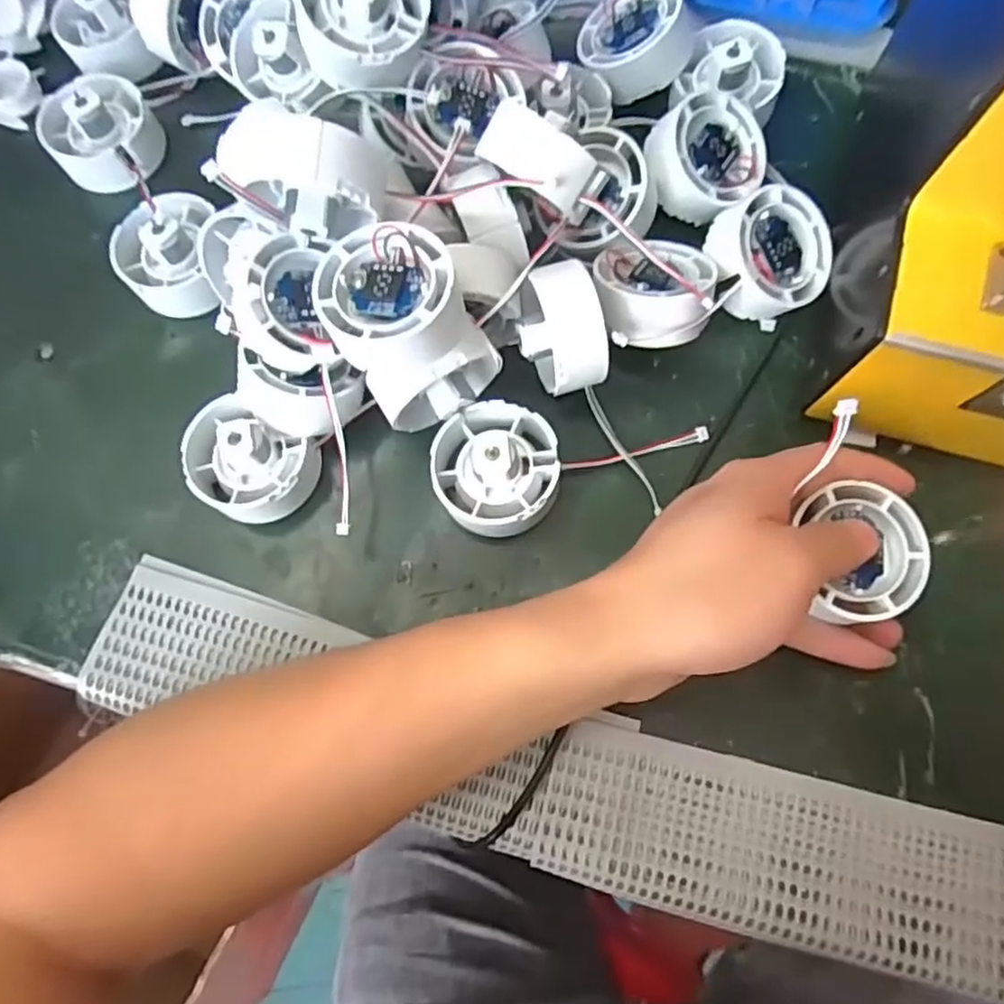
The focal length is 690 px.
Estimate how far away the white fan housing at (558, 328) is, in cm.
30.2
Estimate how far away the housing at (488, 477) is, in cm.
30.0
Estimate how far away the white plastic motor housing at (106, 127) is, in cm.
36.0
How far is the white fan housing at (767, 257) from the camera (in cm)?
31.7
